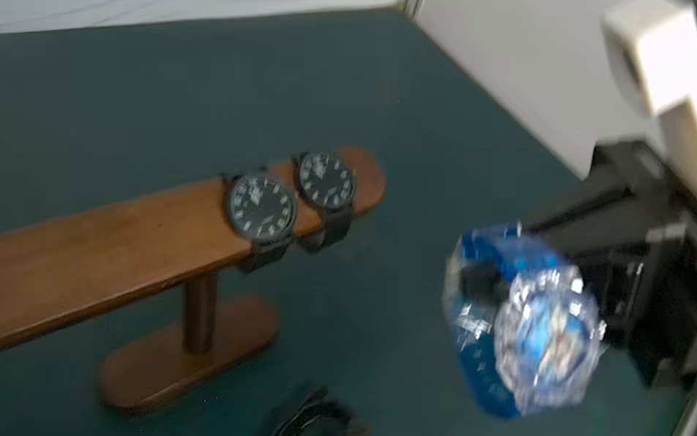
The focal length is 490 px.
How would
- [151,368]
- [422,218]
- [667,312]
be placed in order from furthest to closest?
[422,218] → [151,368] → [667,312]

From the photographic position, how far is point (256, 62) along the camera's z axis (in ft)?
2.15

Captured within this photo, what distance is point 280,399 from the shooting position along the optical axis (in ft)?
1.30

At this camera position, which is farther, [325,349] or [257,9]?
[257,9]

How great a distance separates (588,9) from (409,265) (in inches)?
18.08

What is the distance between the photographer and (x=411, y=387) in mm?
420

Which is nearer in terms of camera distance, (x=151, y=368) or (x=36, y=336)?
(x=36, y=336)

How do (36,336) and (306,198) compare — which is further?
(306,198)

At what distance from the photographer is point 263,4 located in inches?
28.93

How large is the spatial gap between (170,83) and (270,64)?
122 mm

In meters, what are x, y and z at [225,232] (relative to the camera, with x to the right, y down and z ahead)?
(-0.064, 0.007, 0.296)

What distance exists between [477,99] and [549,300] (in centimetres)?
64.6

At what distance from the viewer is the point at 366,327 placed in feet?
1.47

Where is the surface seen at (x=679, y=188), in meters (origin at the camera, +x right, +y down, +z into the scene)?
(0.136, -0.012, 0.179)

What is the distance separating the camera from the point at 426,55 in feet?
2.57

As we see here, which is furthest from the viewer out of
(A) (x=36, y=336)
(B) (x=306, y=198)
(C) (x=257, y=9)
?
(C) (x=257, y=9)

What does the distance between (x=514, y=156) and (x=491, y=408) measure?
1.838ft

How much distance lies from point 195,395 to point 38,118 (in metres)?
0.29

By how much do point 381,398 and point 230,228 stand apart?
0.644ft

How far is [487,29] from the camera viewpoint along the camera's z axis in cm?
79.4

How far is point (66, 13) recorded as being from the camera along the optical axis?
60.3 cm

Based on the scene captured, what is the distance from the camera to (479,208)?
584 mm

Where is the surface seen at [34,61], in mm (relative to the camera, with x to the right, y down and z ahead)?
(-295, -143, 566)
